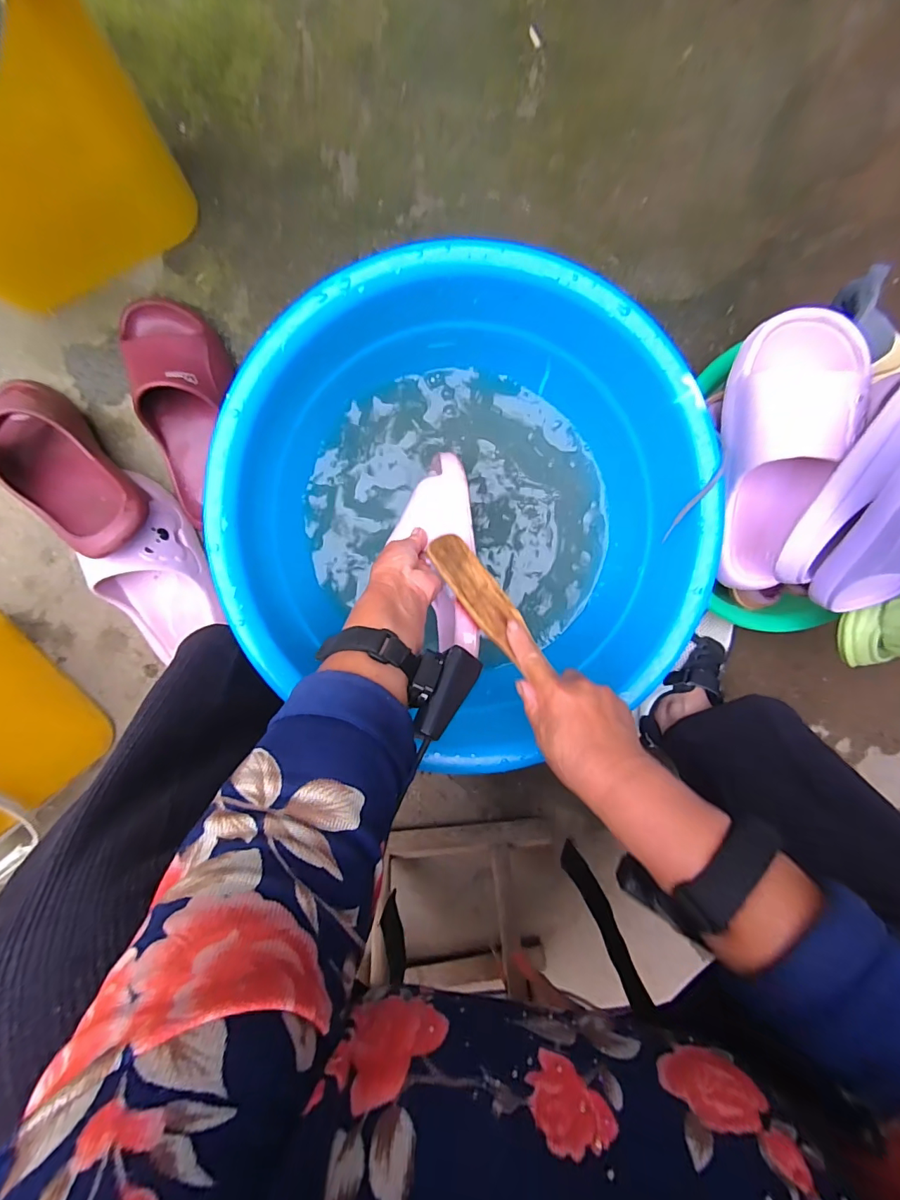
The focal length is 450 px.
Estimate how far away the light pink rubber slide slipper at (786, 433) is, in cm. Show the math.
Edges: (812, 307), (759, 592)
Actual span parallel to the image plane ~ 27.4 cm
Span in the image = sqrt((812 - 759)**2 + (592 - 307)**2) = 290 px
Distance from the camera = focal length * actual span / span in the image = 450 * 27.4 / 290 = 42.5 cm
